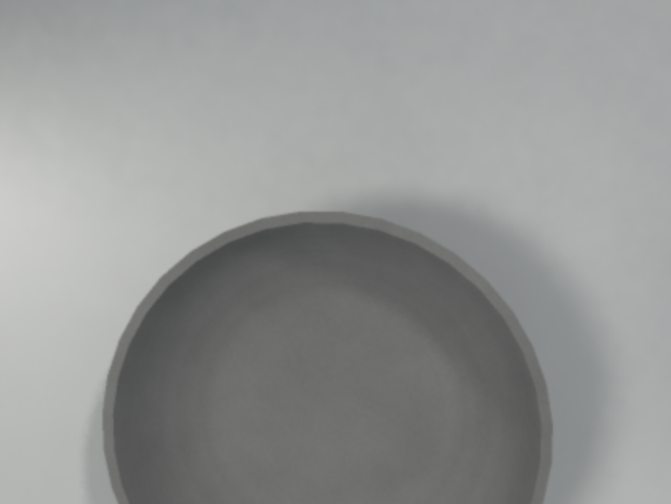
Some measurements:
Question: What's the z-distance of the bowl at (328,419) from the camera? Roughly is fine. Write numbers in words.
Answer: Twenty-seven centimetres

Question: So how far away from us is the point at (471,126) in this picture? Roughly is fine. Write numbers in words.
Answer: Twenty-six centimetres

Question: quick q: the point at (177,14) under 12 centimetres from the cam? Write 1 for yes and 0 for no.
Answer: 0

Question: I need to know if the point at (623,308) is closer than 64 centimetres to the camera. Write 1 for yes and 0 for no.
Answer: 1

